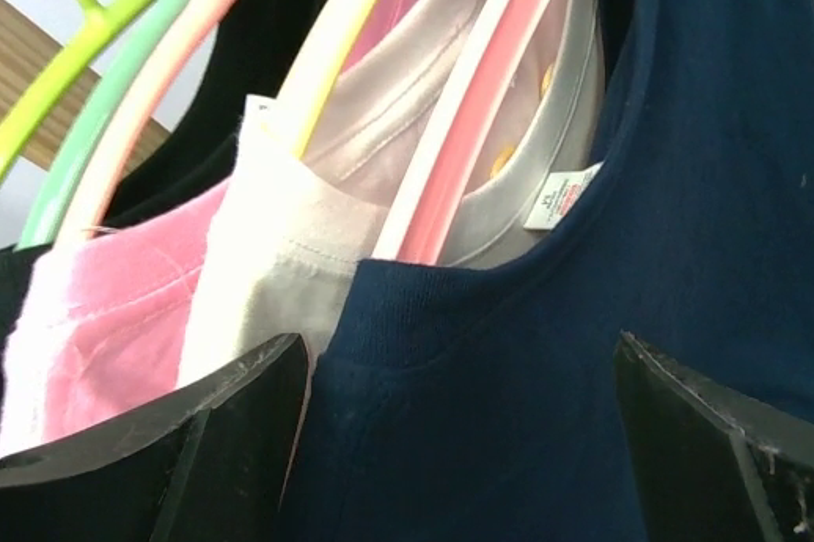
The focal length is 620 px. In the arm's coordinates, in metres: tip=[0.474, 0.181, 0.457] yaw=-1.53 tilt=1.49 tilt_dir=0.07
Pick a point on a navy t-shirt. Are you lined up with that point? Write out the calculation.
Navy t-shirt: at (462, 506)
Spot straight below the gripper: (457, 347)
Offset right in the image ~ -0.013 m
Offset up in the image ~ -0.027 m
Image right, in the arm's axes = (cos(yaw), sin(yaw)) = (cos(-1.53), sin(-1.53)) = (0.041, -0.999)
Image up, in the arm's axes = (-sin(yaw), cos(yaw)) = (0.999, 0.041)
Move = offset right * image right + offset up * image up = -0.013 * (0.041, -0.999) + (-0.027) * (0.999, 0.041) = (-0.028, 0.012) m
Goal = tip + move = (0.474, 0.181) + (-0.028, 0.012) = (0.446, 0.193) m
Distance to move = sqrt((-0.028)**2 + 0.012**2) = 0.030 m
Lined up (within 0.02 m)? 0.030 >= 0.02, so no
